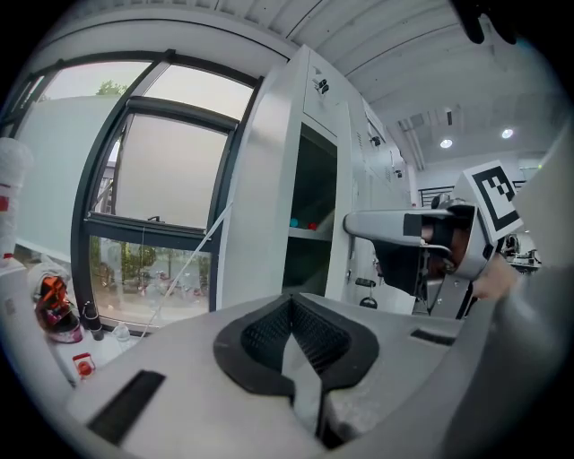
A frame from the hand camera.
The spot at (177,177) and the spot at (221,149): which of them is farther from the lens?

The farther one is the spot at (221,149).

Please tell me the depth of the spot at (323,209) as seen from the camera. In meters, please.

Roughly 0.514 m from the viewpoint.

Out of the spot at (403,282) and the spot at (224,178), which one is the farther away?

The spot at (224,178) is farther.

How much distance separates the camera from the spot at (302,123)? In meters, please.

Approximately 0.235 m.

